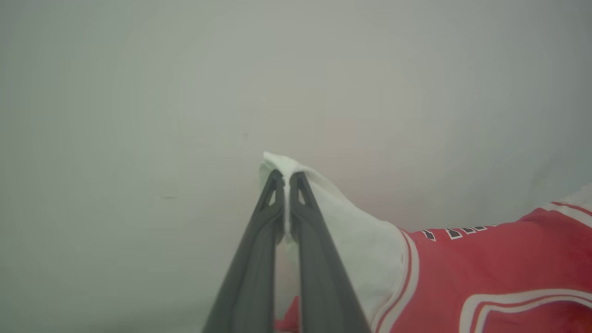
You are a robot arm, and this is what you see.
the point at (388, 53) observed depth (inches) = 12.5
lens-to-point at (76, 121) distance (inches) = 10.8
the point at (210, 135) camera range (inches) = 12.3
closest between the point at (460, 204) and the point at (495, 29) = point at (495, 29)
the point at (516, 56) observed depth (inches) = 14.2
measured distance the point at (76, 121) to the point at (210, 135) (inches) = 6.4
the point at (483, 108) camera depth (inches) = 15.2
